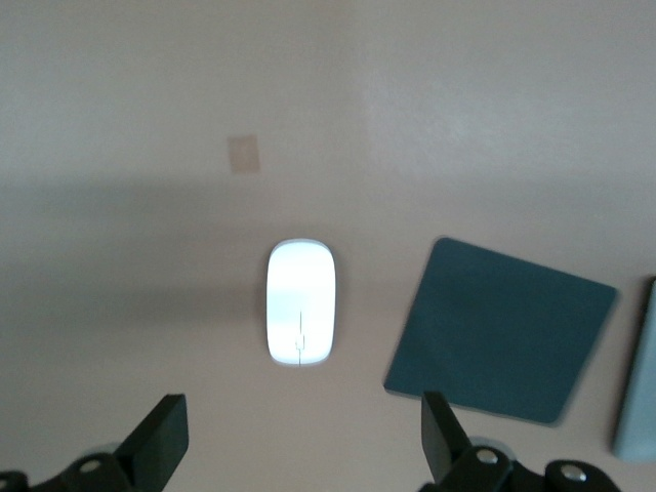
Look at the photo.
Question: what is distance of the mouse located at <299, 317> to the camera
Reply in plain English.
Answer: By my estimate, the mouse located at <299, 317> is 342 mm from the camera.

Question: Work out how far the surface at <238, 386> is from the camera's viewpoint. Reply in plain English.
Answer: The camera sees the surface at <238, 386> at a depth of 371 mm.

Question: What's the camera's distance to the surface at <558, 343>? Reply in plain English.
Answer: The z-distance from the camera to the surface at <558, 343> is 399 mm.

